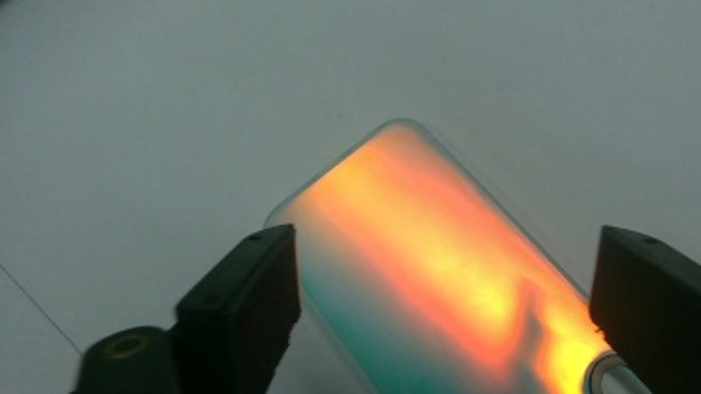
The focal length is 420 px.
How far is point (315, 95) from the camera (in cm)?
17.7
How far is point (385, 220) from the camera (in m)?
0.157
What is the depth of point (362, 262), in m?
0.153
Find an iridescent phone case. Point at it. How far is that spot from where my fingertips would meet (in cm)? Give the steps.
Where the fingertips would meet: at (439, 254), depth ≈ 11.2 cm
Iridescent phone case: at (450, 310), depth ≈ 14.6 cm
Forward = object depth - fingertip depth = 14.6 - 11.2 = 3.4 cm
Right of the fingertips ≈ 0.6 cm
Down from the fingertips ≈ 2.1 cm
Distance = √(forward² + right² + down²) = √(3.4² + 0.6² + 2.1²) = 4.0 cm
